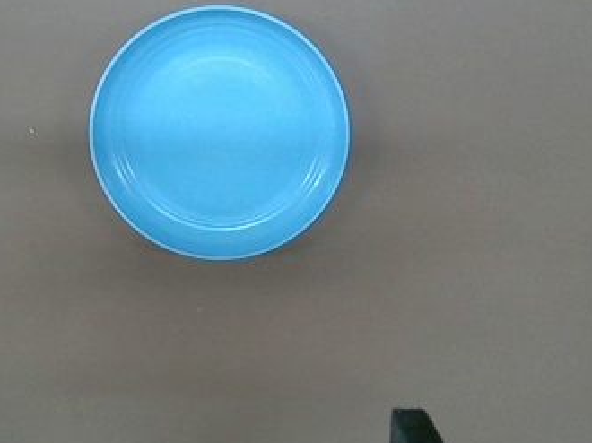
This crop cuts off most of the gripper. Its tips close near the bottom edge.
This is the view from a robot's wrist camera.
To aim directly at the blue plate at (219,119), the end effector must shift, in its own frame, up.
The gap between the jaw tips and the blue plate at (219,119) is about 15.5 in.
